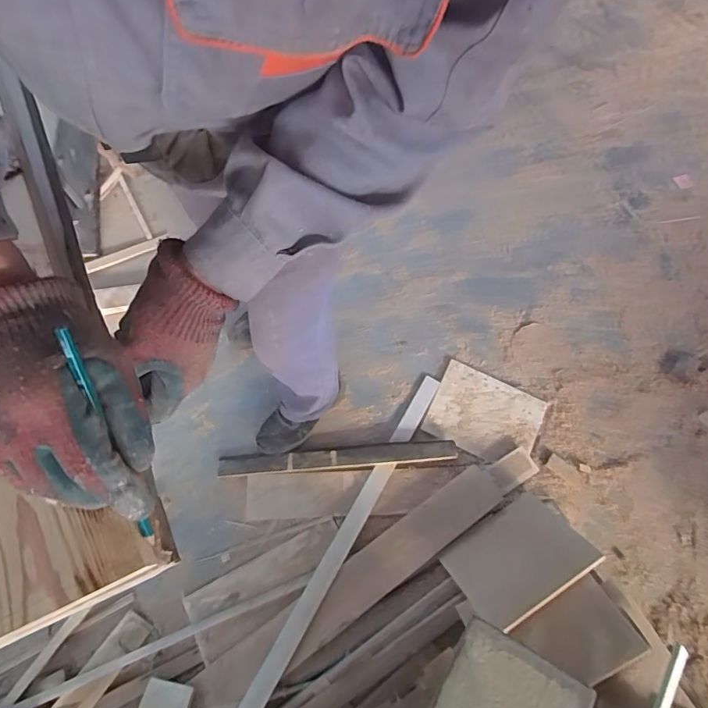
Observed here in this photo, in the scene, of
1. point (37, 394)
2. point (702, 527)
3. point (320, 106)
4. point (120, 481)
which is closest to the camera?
point (37, 394)

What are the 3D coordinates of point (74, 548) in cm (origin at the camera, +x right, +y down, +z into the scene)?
(-18.7, 13.0, 30.7)

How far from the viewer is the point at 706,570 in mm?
1169

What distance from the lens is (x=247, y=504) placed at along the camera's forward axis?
3.862 ft

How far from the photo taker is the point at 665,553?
1173mm

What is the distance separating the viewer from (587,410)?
128.7 cm

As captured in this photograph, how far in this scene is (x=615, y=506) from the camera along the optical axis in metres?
1.213

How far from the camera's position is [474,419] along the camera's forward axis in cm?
126.4

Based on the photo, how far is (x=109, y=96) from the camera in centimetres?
26.6

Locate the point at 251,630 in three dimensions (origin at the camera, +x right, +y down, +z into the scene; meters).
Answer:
(-0.227, 0.615, 1.021)

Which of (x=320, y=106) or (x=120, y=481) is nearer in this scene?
(x=120, y=481)

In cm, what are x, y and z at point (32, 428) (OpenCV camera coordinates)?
(-17.0, 4.0, 24.3)

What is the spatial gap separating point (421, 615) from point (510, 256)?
106.6 centimetres

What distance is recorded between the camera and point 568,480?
3.906ft

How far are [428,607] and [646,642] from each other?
0.444 m

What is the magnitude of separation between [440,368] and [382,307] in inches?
9.96

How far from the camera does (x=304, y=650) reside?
3.292 ft

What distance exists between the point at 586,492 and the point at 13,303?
4.245ft

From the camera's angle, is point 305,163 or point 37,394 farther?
point 305,163

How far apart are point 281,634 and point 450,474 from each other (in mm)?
545

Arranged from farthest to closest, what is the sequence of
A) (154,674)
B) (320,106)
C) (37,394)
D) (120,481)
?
(154,674), (320,106), (120,481), (37,394)

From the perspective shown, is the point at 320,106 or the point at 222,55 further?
the point at 320,106

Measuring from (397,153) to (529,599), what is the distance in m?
1.040
